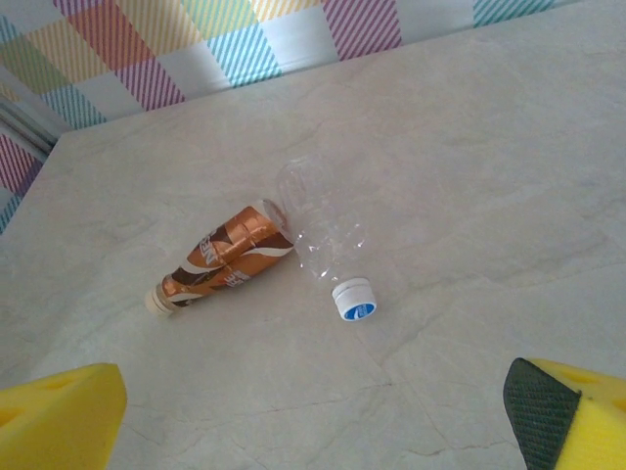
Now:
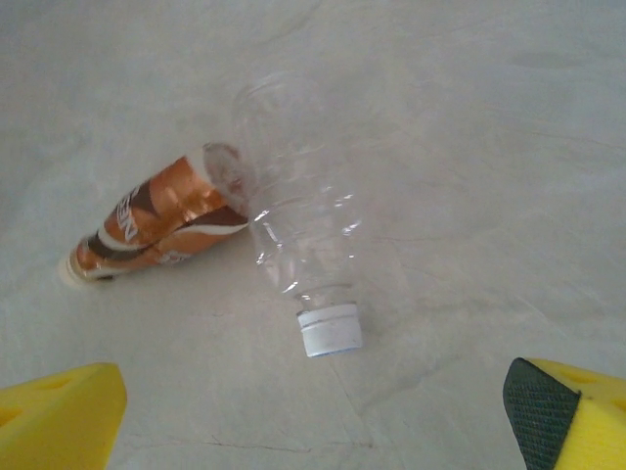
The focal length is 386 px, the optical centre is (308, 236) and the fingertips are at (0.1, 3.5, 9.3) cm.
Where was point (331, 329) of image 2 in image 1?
[355, 291]
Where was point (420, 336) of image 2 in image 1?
[413, 306]
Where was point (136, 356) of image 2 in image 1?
[203, 361]
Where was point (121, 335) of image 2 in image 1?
[190, 348]
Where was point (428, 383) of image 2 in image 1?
[424, 334]
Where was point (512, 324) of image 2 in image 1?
[470, 288]
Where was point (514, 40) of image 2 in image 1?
[444, 133]
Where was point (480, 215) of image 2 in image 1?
[440, 229]
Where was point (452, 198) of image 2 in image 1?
[421, 222]
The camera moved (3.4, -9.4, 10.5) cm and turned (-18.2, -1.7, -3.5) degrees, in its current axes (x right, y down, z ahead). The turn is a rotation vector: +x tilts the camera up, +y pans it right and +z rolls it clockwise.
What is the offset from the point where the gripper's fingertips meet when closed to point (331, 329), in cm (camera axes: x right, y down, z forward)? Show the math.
Same point in image 1: (355, 291)
Lens distortion: small
With the camera's turn undone = (355, 291) rotated by (18.2, 1.7, 3.5) degrees = (367, 171)
Shift in y = 171 - 329 = -158 px
Pixels from centre = 171 - 236 = -65 px
Depth = (focal length * move down - pixels from centre * move ahead) / shift = (386 * (-9.4) - (-65) * 10.5) / (-158) = (-3628.4 - (-682.5)) / (-158) = -2945.9 / (-158) = 18.6 cm
Right of the camera = (x - centre x) * depth / focal length = (331 - 308) * 18.6 / 386 = 1.1 cm
Down from the camera = (y - centre y) * depth / focal length = (329 - 236) * 18.6 / 386 = 4.5 cm
Offset = (right, down, depth) - fingertips = (1.1, 4.5, 18.6) - (0.1, 3.5, 9.3) = (1.0, 1.0, 9.3) cm
Would the fingertips close on that exact spot? no
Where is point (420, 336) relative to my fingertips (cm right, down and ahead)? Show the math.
Same point in image 1: (413, 306)
Lens distortion: small
With the camera's turn undone = (413, 306) rotated by (18.2, 1.7, 3.5) degrees = (424, 189)
Shift in y = 189 - 336 = -147 px
Pixels from centre = 189 - 236 = -47 px
Depth = (focal length * move down - pixels from centre * move ahead) / shift = (386 * (-9.4) - (-47) * 10.5) / (-147) = (-3628.4 - (-493.5)) / (-147) = -3134.9 / (-147) = 21.3 cm
Right of the camera = (x - centre x) * depth / focal length = (420 - 308) * 21.3 / 386 = 6.2 cm
Down from the camera = (y - centre y) * depth / focal length = (336 - 236) * 21.3 / 386 = 5.5 cm
Offset = (right, down, depth) - fingertips = (6.2, 5.5, 21.3) - (0.1, 3.5, 9.3) = (6.1, 2.0, 12.0) cm
Would the fingertips close on that exact spot? no
